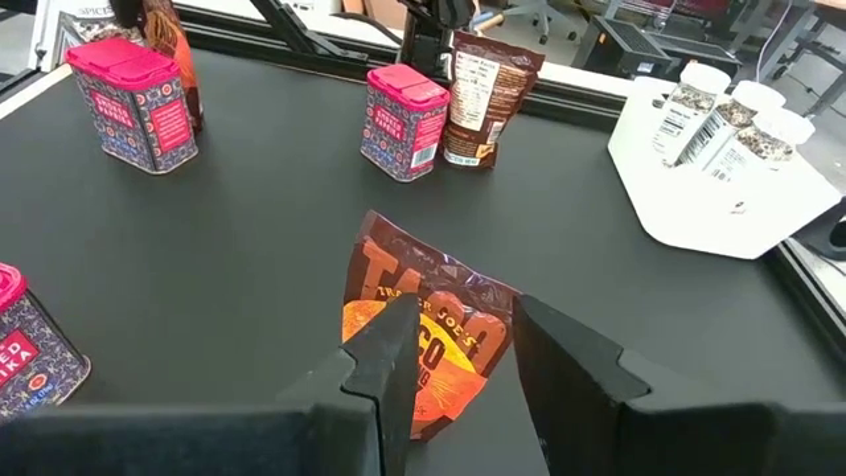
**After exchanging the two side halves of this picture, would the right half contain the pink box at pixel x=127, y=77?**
yes

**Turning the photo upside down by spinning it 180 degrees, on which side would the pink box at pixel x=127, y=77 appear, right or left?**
right

